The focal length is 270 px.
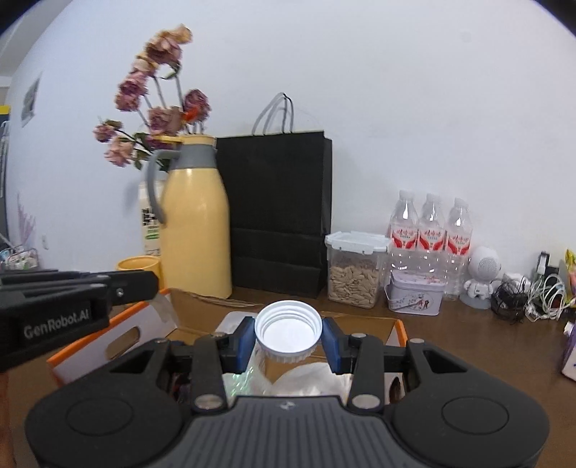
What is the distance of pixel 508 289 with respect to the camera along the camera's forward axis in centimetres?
45.6

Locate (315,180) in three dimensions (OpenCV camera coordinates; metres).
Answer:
(0.051, -0.149, 0.488)

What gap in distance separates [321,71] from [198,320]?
1.980ft

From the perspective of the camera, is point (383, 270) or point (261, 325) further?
point (383, 270)

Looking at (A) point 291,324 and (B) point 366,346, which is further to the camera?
(A) point 291,324

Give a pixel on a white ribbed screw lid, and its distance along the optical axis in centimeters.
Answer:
(288,331), 14.1 centimeters

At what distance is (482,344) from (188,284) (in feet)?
1.761

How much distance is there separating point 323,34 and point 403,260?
1.933 feet

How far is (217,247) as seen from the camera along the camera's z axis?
0.480m

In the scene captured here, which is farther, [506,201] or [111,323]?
[506,201]

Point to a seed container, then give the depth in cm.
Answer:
[355, 274], 49.2 cm

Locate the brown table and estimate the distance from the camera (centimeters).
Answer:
(486, 346), 34.5 centimeters

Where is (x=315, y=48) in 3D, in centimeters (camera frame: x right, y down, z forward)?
(6.6, -52.2, 51.0)

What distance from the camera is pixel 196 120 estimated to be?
1.427 feet

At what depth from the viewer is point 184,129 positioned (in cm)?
50.0

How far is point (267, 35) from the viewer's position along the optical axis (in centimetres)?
52.8

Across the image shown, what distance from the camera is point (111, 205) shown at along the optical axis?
83.6 cm

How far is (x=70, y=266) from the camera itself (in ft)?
3.438

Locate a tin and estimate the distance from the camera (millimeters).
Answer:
(414, 297), 464 millimeters

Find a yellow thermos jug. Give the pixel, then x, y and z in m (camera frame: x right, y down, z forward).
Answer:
(196, 223), at (-0.161, -0.063, 0.448)

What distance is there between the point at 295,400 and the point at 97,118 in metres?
1.223

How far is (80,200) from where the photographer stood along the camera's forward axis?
90.1 centimetres

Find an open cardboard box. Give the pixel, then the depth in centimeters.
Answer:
[394, 329], 30.0 centimeters
